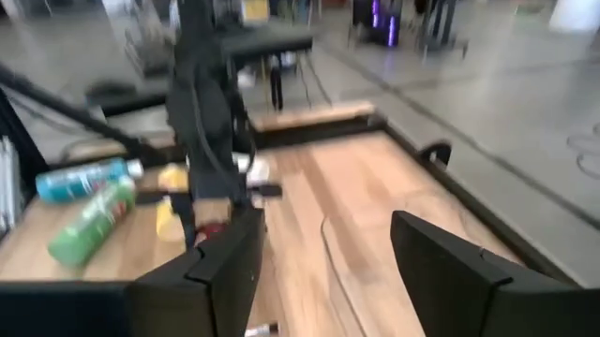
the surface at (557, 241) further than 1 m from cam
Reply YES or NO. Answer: YES
